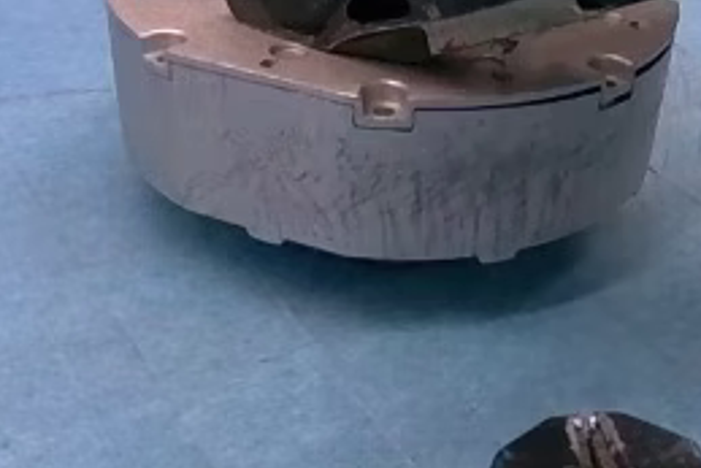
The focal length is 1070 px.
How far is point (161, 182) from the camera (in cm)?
16.5
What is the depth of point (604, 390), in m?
0.15
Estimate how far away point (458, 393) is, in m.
0.15
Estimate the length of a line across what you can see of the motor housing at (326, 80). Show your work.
Real span ≈ 8.5 cm
Edge pixels: (110, 19), (646, 171)
Span in the image = sqrt((646 - 110)^2 + (171 - 19)^2) = 557 px
